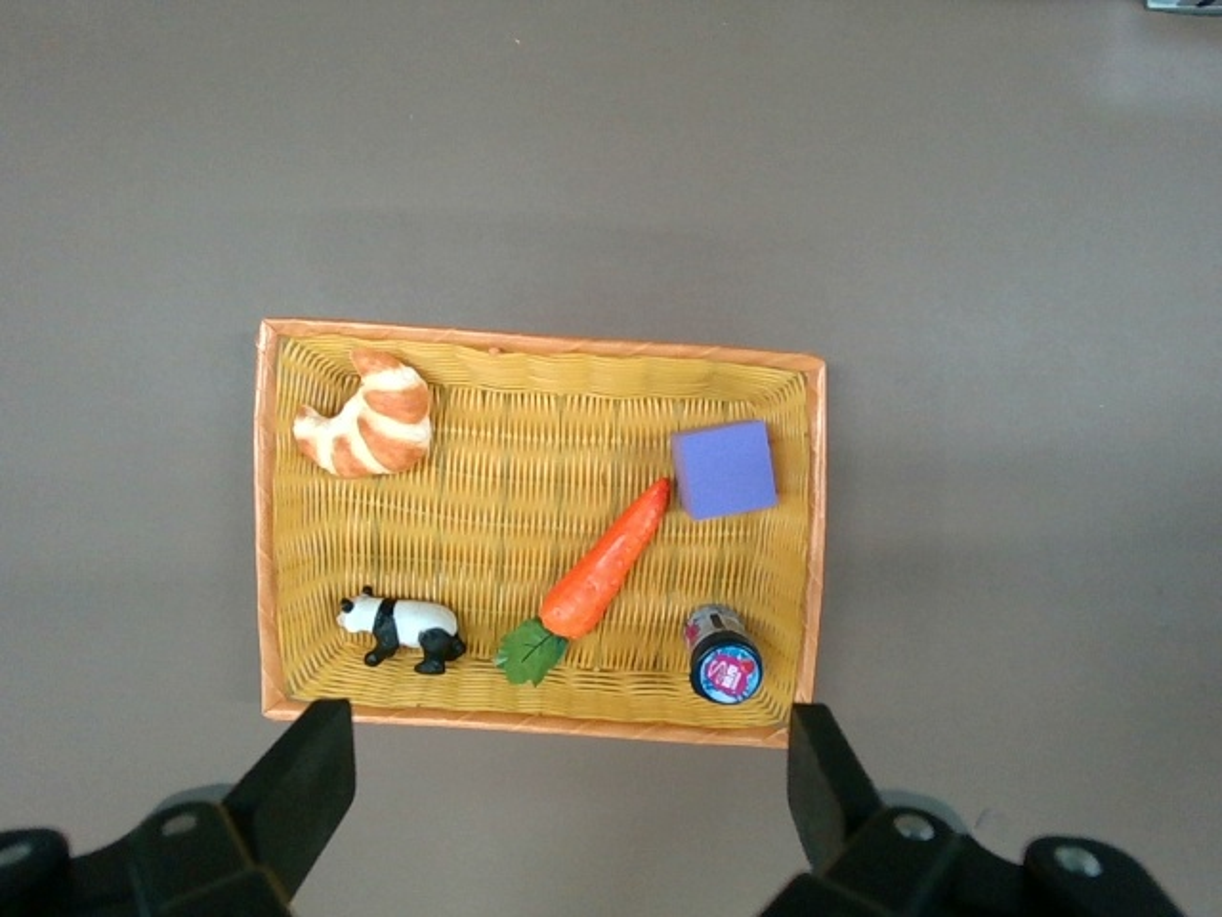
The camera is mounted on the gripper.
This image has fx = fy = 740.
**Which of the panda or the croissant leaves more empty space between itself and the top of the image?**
the panda

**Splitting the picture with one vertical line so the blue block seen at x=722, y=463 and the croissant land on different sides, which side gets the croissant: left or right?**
left

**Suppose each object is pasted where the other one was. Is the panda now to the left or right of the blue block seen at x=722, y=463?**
right

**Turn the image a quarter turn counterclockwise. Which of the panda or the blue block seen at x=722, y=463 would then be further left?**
the blue block

